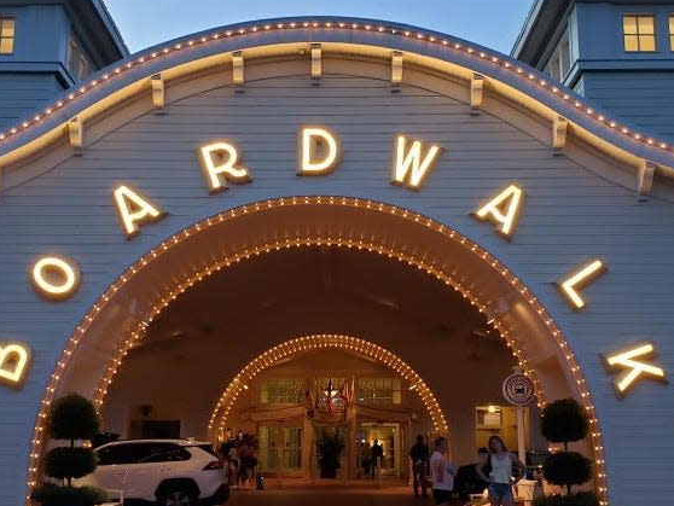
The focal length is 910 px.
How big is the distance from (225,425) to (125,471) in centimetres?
952

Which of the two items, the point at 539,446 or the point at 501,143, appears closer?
the point at 501,143

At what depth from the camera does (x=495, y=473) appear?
42.7ft

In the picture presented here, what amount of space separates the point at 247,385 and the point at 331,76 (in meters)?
16.5

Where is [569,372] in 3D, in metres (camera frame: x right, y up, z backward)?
(3.35, -1.72, -13.21)

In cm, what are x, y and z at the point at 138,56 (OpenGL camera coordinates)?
(-302, 299, -1374)

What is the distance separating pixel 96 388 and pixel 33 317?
1.90 m

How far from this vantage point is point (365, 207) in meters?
13.8

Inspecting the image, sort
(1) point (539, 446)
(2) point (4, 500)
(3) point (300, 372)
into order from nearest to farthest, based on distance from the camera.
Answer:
(2) point (4, 500) → (1) point (539, 446) → (3) point (300, 372)

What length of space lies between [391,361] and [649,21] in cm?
1150

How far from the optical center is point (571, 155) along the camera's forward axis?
13915 millimetres

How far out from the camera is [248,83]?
1429cm

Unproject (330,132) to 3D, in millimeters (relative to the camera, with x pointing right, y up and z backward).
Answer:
(-103, 1864, -14030)

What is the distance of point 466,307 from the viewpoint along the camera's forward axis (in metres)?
22.5

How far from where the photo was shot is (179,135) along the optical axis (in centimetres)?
1409

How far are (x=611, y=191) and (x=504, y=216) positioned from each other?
170 cm

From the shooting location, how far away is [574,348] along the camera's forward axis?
13.1 metres

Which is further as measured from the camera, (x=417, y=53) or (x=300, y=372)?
(x=300, y=372)

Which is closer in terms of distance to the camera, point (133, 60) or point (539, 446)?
point (133, 60)

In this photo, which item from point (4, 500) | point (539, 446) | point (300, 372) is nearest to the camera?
point (4, 500)

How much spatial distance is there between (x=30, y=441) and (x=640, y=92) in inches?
539

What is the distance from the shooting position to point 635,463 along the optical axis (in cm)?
1278

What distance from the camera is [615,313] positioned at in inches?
522
